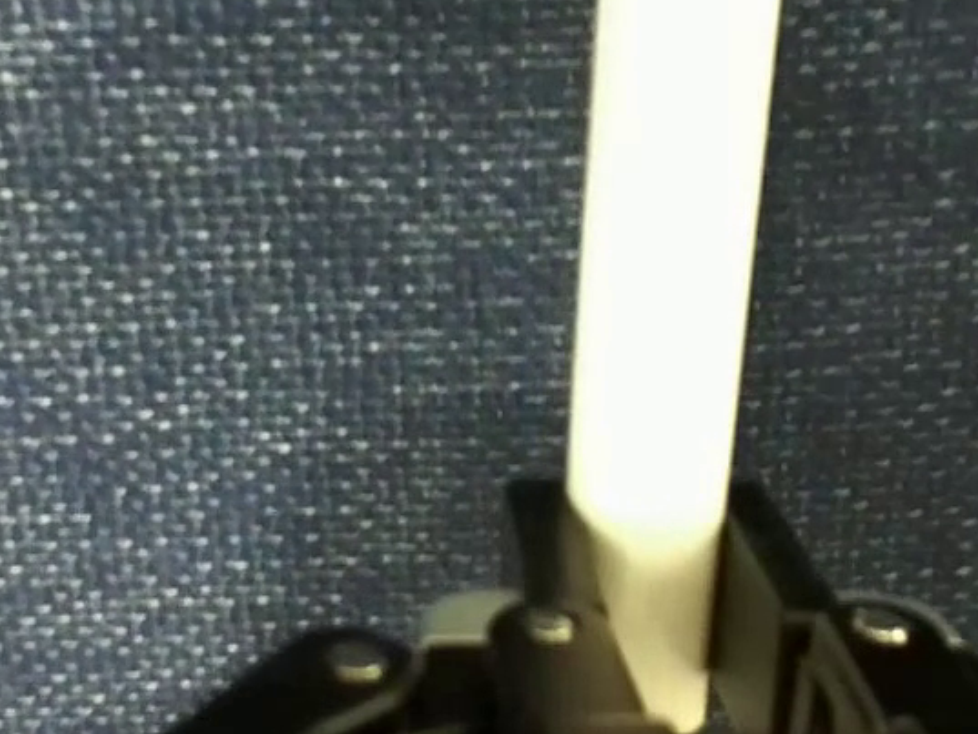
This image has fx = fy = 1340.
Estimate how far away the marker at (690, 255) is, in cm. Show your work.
Real size ≈ 1.9 cm
Edges: (579, 246), (753, 261)
Size in the image = √((753 - 579)² + (261 - 246)²) = 175 px
Depth = focal length × real size / size in the image = 1340 × 1.9 / 175 = 14.5 cm
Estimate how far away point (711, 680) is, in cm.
16.3
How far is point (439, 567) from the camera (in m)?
0.224
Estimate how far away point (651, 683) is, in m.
0.161
